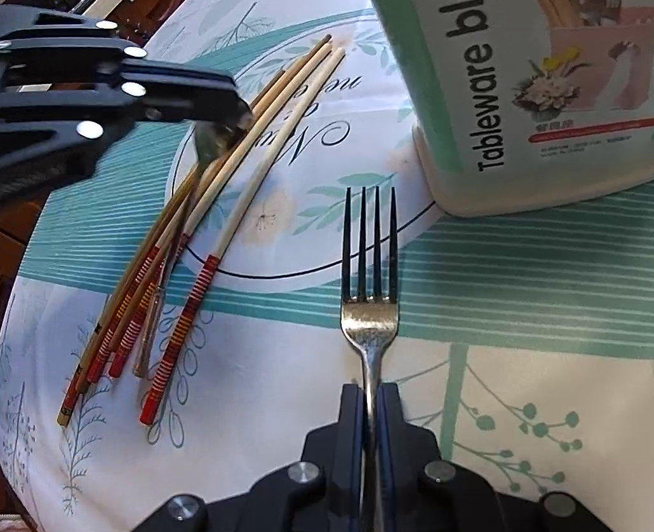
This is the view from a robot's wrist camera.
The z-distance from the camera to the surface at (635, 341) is 103 millimeters.
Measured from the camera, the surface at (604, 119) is 93 millimeters away.
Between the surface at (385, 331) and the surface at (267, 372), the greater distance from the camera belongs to the surface at (267, 372).
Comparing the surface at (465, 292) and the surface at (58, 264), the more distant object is the surface at (58, 264).
